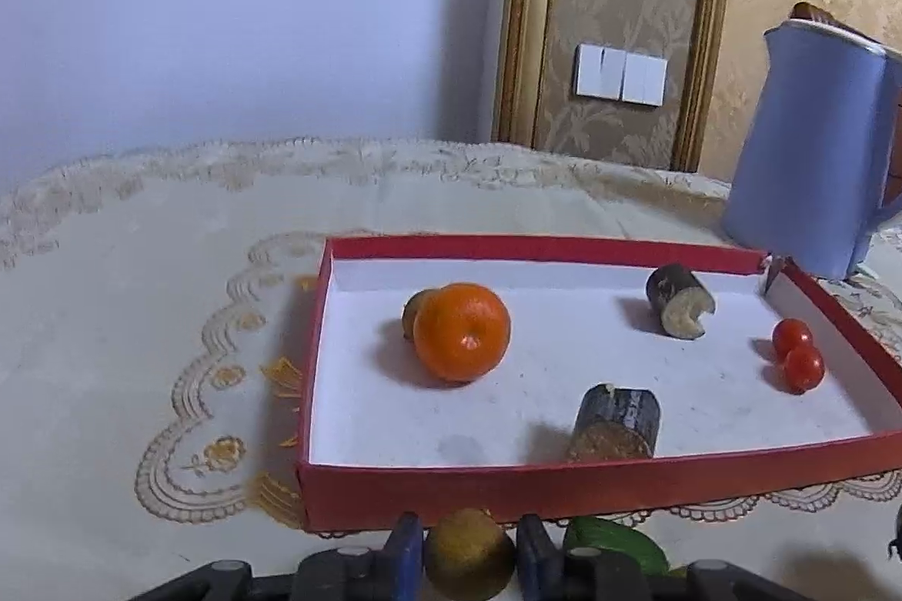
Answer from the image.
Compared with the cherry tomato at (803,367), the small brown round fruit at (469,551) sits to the left in the photo.
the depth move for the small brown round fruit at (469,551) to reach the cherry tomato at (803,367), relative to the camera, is farther
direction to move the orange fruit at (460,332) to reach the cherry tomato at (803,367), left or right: right
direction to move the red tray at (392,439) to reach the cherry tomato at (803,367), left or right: right
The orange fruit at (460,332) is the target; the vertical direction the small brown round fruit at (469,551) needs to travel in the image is up.
